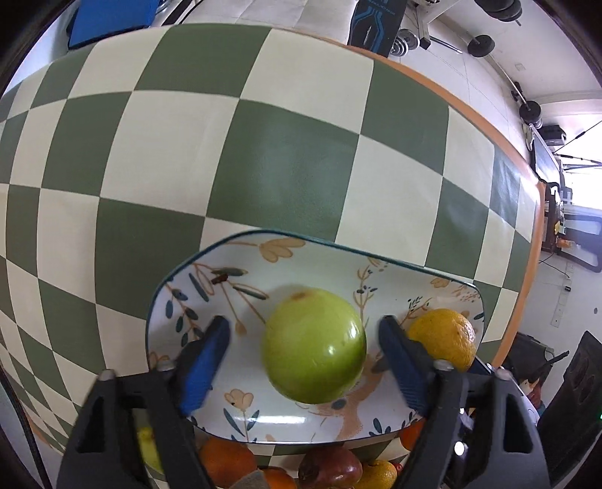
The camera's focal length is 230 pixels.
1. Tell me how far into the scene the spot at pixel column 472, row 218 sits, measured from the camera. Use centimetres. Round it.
Close to 17 centimetres.
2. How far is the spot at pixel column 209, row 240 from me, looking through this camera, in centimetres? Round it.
I'd say 12 centimetres.
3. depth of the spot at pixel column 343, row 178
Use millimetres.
About 135 millimetres.
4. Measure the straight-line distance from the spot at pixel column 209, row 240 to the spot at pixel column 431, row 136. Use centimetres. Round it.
roughly 18 centimetres
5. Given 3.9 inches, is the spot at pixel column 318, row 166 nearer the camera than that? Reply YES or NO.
NO.
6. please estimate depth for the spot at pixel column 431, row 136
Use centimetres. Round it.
Maybe 14 centimetres.
